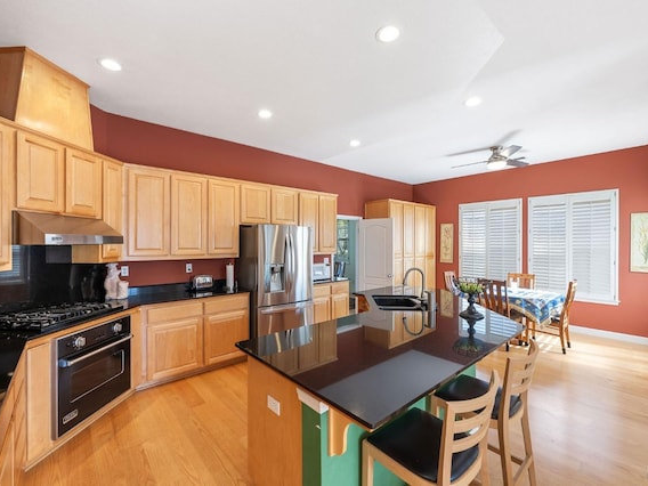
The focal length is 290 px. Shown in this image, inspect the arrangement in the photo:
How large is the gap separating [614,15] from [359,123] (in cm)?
207

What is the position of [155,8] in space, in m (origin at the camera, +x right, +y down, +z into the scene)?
(-0.97, -1.34, 1.68)

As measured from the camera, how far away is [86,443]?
7.07ft

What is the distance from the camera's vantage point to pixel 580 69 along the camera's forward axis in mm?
2327

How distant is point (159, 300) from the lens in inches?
119

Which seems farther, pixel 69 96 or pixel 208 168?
pixel 208 168

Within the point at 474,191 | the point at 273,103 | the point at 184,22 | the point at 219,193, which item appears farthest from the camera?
the point at 474,191

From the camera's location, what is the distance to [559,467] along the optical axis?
1.98 metres

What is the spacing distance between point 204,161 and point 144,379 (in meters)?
2.56

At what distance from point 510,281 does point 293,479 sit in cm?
491

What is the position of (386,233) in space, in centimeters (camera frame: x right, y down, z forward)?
(112, -17, 535)

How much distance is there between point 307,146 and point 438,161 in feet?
7.62

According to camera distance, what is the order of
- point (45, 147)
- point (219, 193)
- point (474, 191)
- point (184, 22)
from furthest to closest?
1. point (474, 191)
2. point (219, 193)
3. point (45, 147)
4. point (184, 22)

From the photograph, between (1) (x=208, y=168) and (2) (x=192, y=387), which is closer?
(2) (x=192, y=387)

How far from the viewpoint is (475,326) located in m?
2.07

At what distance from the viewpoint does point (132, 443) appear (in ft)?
7.12

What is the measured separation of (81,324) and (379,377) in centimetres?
225

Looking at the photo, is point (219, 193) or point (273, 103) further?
point (219, 193)

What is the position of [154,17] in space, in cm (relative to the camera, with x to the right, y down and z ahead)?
(-101, -135, 175)

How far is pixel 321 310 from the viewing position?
4.35m

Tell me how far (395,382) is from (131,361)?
2589 millimetres

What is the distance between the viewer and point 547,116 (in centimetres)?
325

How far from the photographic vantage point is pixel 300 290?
3866 mm
